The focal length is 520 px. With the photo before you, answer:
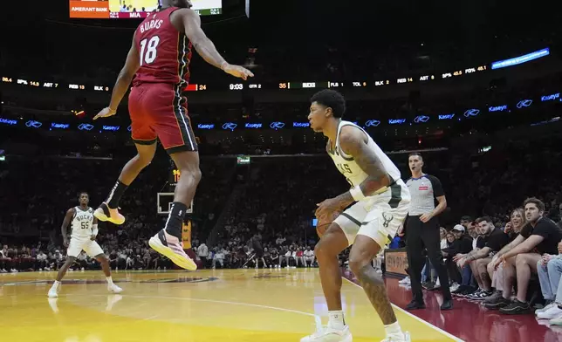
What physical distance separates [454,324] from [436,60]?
30.3 m

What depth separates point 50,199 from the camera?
29.7 meters

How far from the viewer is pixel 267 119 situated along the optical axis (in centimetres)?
3522

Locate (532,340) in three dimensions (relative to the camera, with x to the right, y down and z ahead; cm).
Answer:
(207, 140, 426)

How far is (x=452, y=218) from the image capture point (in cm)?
2672

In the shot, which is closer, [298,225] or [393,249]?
[393,249]

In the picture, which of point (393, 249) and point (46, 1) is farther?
point (46, 1)

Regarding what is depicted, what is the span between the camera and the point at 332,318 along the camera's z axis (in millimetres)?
4109

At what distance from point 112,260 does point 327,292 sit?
19460mm

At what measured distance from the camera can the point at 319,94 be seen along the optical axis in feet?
14.0

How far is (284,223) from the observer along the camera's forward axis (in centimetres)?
2944

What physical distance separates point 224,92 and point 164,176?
753 centimetres

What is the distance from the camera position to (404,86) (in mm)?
34656

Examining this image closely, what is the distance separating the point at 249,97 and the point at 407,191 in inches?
1272

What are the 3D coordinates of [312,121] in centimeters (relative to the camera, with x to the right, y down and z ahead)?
(26, -40, 423)

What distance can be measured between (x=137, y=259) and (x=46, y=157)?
45.1 ft

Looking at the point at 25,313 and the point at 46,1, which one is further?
the point at 46,1

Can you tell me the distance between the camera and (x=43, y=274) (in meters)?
18.1

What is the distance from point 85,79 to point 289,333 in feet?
107

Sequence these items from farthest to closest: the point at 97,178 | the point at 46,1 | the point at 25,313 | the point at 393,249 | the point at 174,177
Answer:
the point at 97,178 → the point at 46,1 → the point at 174,177 → the point at 393,249 → the point at 25,313

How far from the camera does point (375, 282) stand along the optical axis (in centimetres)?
383

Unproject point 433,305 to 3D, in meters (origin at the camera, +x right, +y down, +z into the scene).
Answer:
(2.10, 1.86, 7.14)

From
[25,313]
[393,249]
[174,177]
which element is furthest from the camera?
[174,177]
